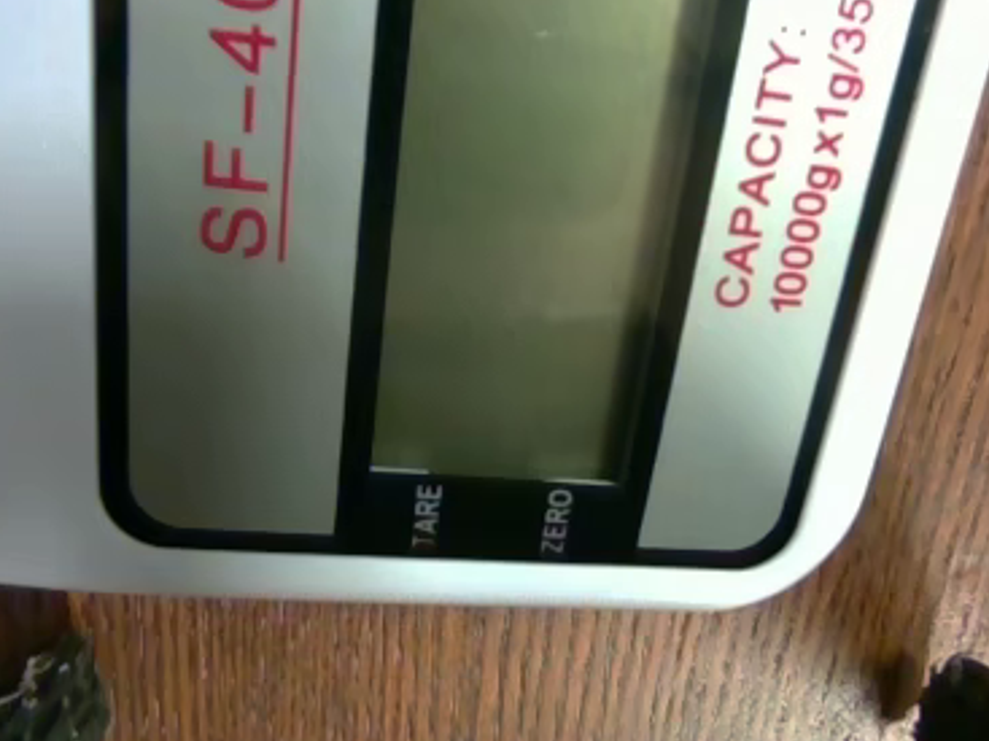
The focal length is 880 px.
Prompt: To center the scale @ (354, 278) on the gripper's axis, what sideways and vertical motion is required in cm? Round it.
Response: 1 to the left, then 5 up

